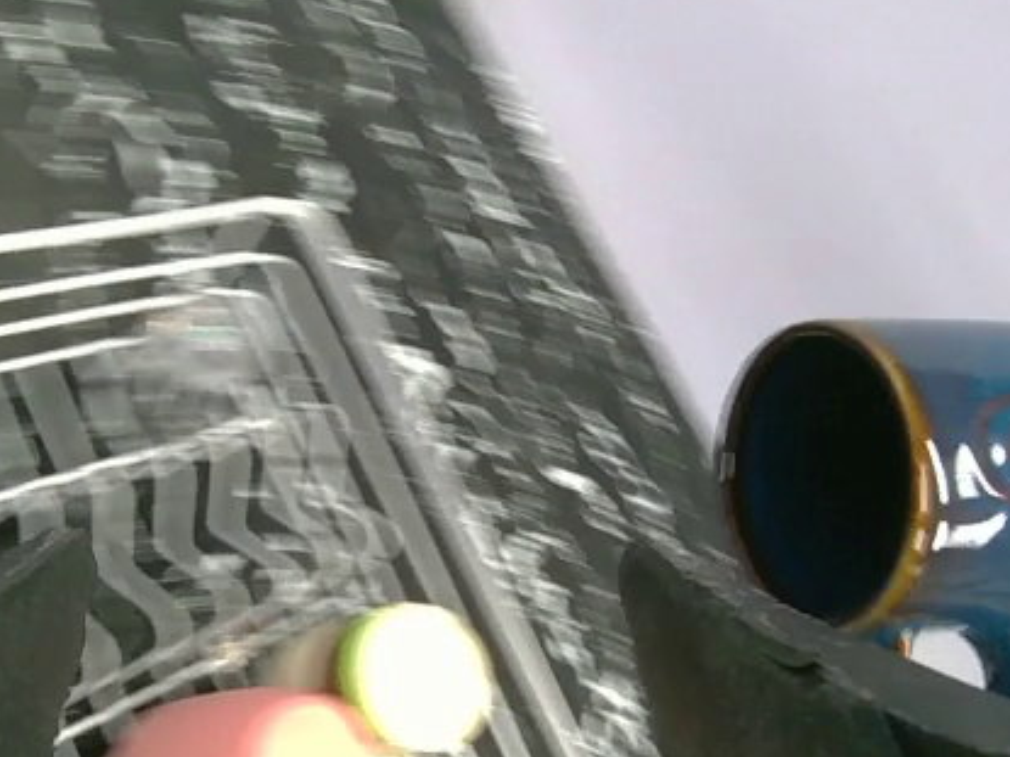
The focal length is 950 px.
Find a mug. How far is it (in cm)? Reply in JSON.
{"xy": [909, 463], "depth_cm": 17.3}
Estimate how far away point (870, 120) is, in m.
0.677
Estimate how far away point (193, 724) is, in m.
0.382
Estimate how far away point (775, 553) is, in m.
0.212
